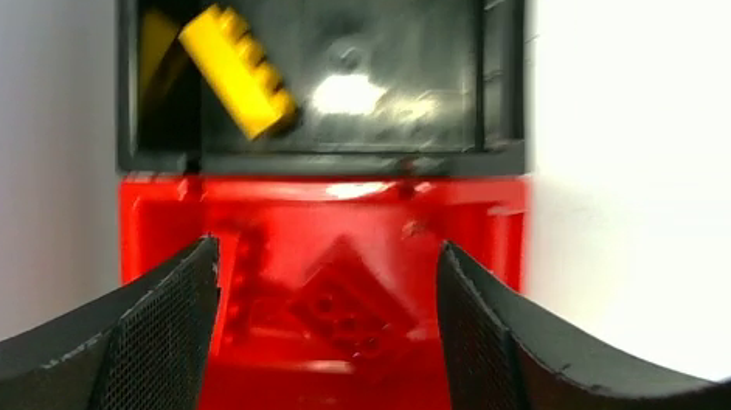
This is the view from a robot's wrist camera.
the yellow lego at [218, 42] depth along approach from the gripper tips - 157 millimetres.
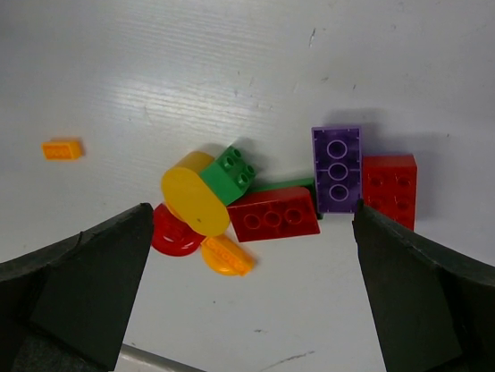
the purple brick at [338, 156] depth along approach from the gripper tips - 75 millimetres.
